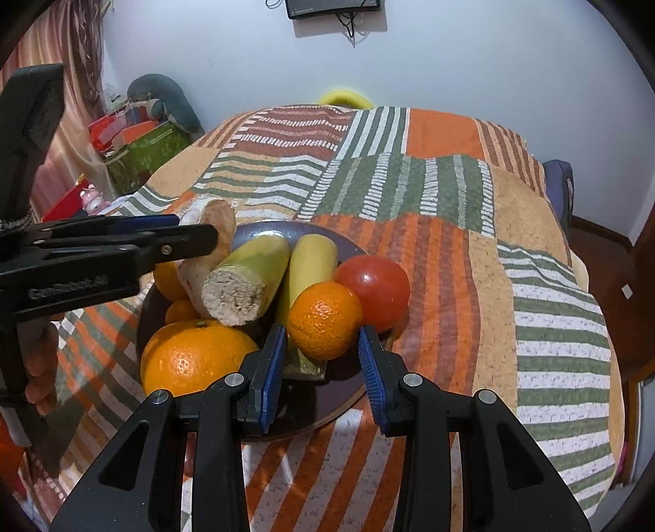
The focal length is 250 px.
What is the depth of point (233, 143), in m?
0.38
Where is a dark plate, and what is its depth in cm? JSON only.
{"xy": [308, 405], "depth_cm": 12.4}
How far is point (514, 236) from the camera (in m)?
0.21
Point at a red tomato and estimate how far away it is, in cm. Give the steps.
Pixel: (380, 285)
Edges: (355, 256), (400, 320)
Size in the image = sqrt((400 - 355)**2 + (320 - 256)**2) = 78 px
Real size ~ 4.6 cm
Depth = focal length * real size / size in the image = 250 * 4.6 / 78 = 14.7 cm
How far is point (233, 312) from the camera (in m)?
0.12
